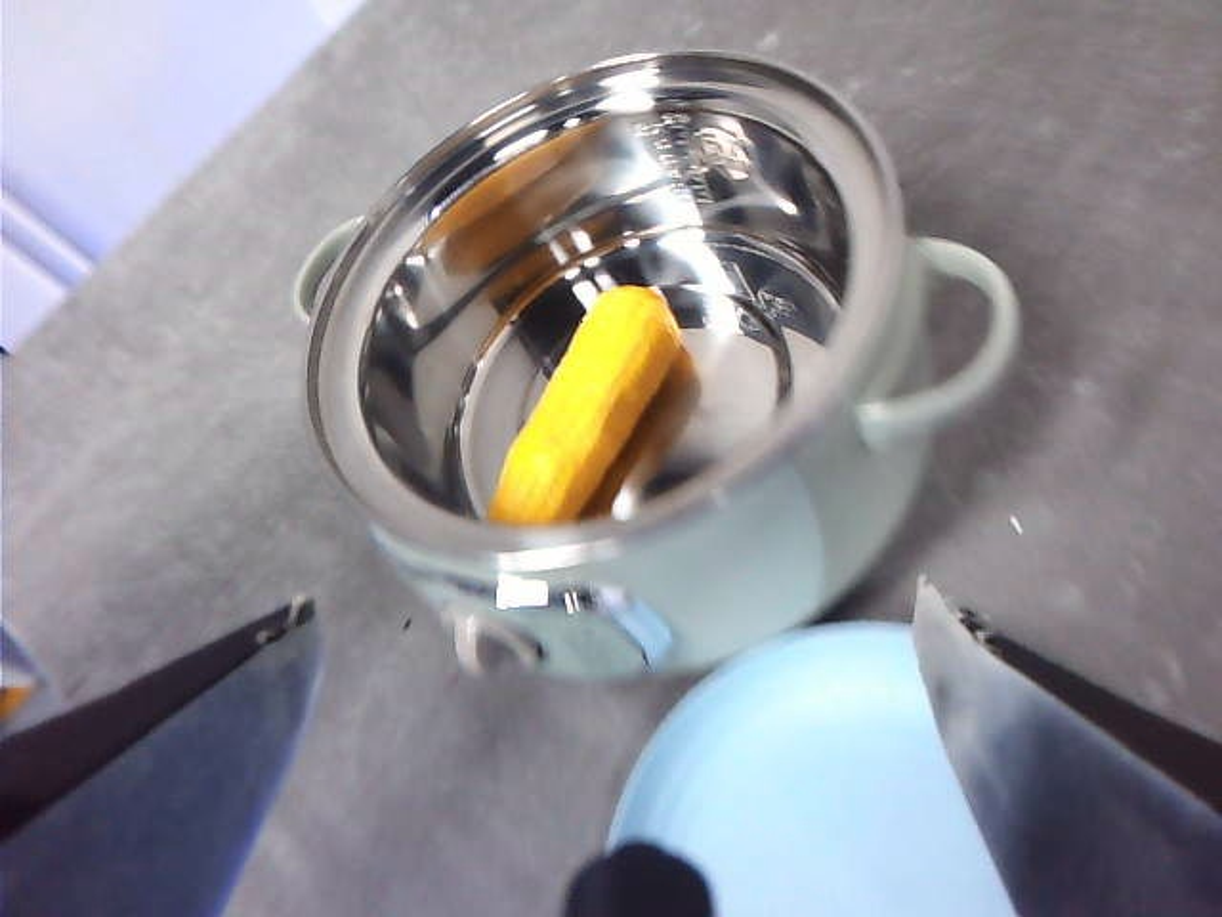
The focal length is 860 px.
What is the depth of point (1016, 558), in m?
0.353
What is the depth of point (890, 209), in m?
0.287
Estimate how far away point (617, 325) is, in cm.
36.6
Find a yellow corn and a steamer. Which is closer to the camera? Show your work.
Yellow corn: pixel (583, 402), depth ≈ 35.8 cm
Steamer: pixel (764, 554), depth ≈ 29.2 cm
Comparison: 29.2 < 35.8
Closer: steamer
